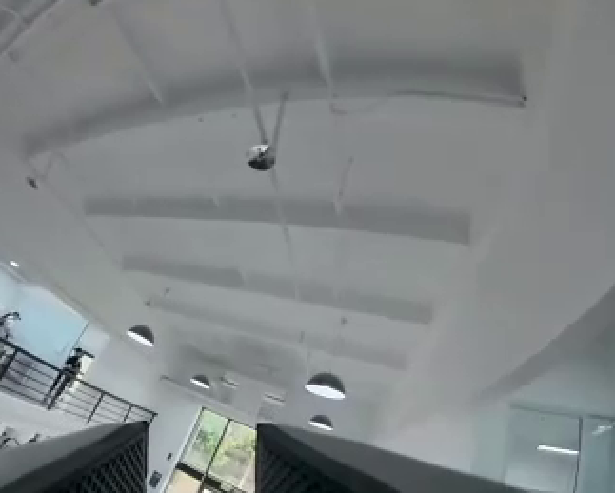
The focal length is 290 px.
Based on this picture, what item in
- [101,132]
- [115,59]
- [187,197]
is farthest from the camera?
[187,197]

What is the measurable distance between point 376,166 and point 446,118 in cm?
76.2

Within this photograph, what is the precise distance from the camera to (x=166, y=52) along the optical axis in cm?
212.0

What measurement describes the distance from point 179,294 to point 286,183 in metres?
3.641

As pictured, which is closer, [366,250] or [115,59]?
[115,59]

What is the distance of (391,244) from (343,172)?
1.041 meters

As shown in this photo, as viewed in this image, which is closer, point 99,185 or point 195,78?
point 195,78

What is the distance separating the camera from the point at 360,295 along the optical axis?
172.08 inches

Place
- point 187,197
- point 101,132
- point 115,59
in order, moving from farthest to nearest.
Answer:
point 187,197, point 101,132, point 115,59

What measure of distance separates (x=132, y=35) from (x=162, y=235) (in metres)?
3.021

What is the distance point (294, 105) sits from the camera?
7.721 feet

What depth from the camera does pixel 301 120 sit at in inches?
101.76

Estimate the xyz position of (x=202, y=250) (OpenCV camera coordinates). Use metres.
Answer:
(-1.631, 0.037, 4.387)

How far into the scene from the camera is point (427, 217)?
3175 millimetres

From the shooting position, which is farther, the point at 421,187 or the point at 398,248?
the point at 398,248

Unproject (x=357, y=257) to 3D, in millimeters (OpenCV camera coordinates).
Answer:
(620, 137, 3791)

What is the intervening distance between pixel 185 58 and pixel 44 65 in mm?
1722

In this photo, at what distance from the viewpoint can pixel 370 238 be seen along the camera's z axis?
348.2cm

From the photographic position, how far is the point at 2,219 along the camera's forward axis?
336.6 centimetres

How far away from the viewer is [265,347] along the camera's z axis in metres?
5.994

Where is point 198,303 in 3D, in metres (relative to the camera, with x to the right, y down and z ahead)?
(-2.185, 1.170, 5.575)

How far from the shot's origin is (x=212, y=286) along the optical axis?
480.9cm

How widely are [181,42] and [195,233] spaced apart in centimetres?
263.8
